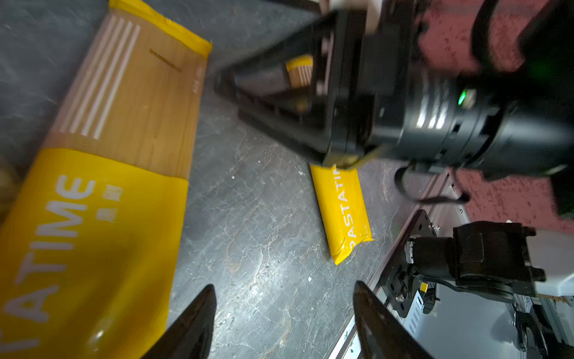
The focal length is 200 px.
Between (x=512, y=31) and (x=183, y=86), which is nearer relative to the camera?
(x=183, y=86)

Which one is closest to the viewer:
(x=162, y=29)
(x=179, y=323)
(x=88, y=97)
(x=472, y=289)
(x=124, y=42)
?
(x=179, y=323)

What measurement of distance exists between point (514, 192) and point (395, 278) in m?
0.411

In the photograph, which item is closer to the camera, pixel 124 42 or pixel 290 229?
pixel 124 42

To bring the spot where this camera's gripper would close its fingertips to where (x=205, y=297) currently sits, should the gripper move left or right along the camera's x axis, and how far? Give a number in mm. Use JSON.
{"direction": "left", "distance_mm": 32}

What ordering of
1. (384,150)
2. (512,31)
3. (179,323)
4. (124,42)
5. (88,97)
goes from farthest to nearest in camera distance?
(512,31)
(124,42)
(88,97)
(384,150)
(179,323)

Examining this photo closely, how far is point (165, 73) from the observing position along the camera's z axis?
0.590ft

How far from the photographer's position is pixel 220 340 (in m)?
0.184

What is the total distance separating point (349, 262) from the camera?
290 mm

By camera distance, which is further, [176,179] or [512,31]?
[512,31]

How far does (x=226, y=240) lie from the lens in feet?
0.675

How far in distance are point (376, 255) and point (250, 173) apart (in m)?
0.241

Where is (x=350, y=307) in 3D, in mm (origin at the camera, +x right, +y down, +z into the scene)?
(90, 165, 274)

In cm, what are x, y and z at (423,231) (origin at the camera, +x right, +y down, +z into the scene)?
(27.4, 9.8, 39.9)

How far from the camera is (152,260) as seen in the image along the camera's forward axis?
5.56 inches

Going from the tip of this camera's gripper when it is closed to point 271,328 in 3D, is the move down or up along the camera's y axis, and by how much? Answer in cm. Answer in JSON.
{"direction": "down", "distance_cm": 9.6}

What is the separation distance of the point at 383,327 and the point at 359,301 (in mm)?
20

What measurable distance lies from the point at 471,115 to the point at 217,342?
0.802 ft

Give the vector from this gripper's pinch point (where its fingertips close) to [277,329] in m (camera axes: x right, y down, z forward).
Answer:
(-0.007, 0.100, 0.121)

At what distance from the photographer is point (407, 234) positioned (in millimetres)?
373

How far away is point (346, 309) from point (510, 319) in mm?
672

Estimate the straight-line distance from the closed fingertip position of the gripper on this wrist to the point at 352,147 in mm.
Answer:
74

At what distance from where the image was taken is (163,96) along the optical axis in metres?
0.174

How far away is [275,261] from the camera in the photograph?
229 millimetres

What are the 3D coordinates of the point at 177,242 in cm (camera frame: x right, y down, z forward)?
(-8.5, 4.7, 15.9)

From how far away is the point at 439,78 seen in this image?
105 millimetres
